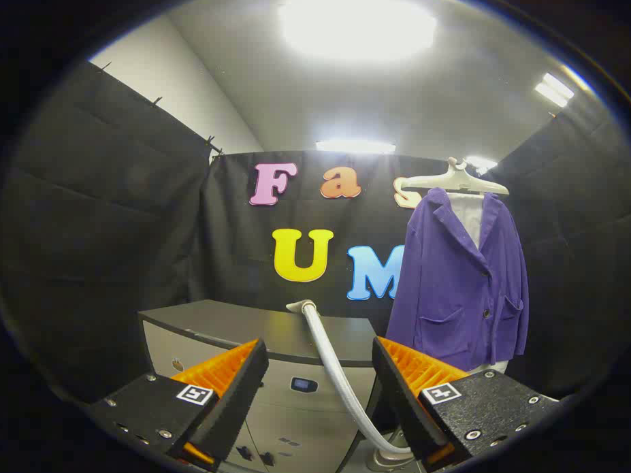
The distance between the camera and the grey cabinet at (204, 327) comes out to 15 inches.
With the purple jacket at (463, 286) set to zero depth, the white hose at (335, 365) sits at -7 inches.
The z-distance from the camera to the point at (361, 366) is 11 inches.
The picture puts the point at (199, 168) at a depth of 44 inches.
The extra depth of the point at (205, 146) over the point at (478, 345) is 30 inches.
